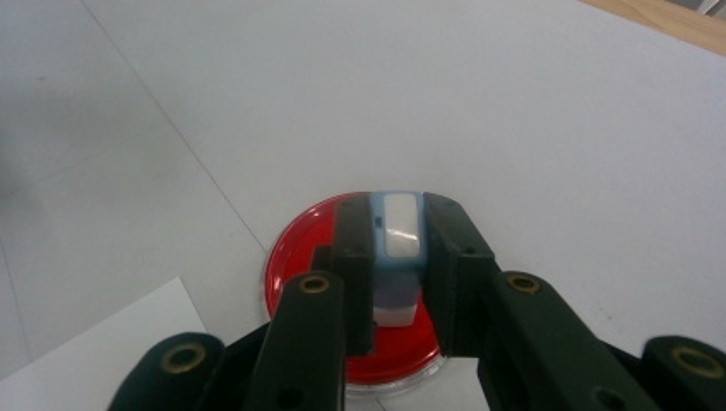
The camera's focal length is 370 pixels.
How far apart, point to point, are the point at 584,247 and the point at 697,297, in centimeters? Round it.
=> 4 centimeters
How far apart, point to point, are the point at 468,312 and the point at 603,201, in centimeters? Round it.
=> 14 centimeters
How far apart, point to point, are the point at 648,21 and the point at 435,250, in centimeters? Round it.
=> 35 centimeters
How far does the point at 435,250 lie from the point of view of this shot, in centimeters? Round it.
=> 8 centimeters
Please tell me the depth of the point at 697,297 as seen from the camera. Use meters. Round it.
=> 0.15 meters
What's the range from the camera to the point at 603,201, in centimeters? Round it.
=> 17 centimeters
